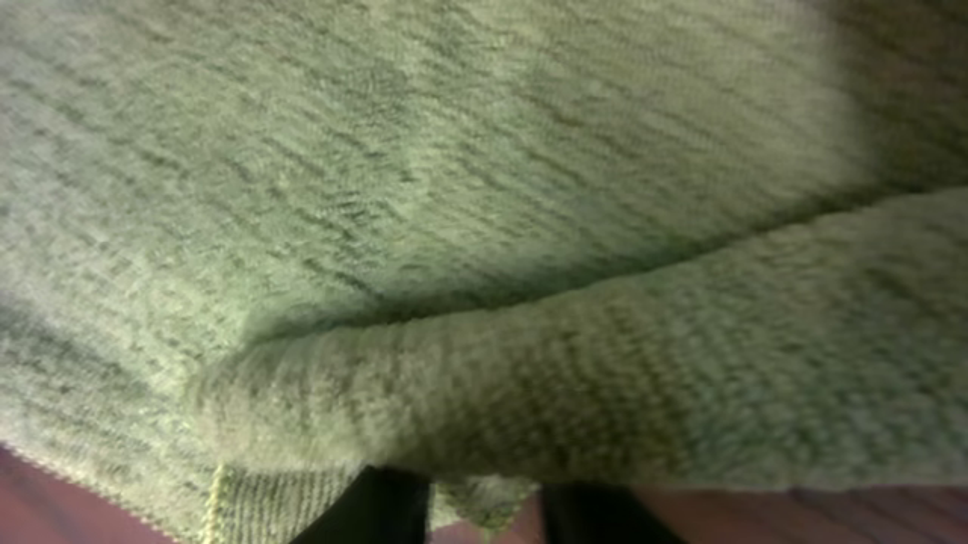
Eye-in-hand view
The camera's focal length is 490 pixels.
Operator: how much to move the arm left or right and up or down so it lines up with the green cloth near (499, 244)
Round it. Reply in plain English.
Robot: About 0 cm right and 4 cm up.
